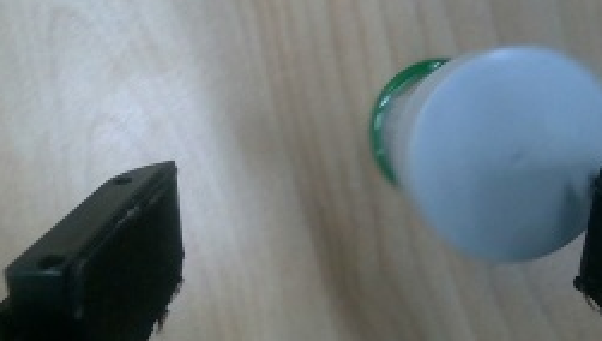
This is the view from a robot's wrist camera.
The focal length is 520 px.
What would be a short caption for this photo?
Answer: Gripper above a capped container
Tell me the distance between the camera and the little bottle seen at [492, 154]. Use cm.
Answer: about 9.2 centimetres
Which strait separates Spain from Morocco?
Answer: The Strait of Gibraltar separates Spain from Morocco.
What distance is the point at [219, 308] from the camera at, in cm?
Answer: about 15.5 centimetres
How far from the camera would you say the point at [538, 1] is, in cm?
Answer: about 14.1 centimetres
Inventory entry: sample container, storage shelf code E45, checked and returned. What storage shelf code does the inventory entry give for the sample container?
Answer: The storage shelf code is E45.
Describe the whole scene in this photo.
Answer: A slightly blurry close-up looks down on a pale surface with a wood grain. A container with a round, pale grey top and a green rim at its base stands on the right. Black gripper fingers show at the left and right edges.
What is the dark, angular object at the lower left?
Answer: A gripper finger
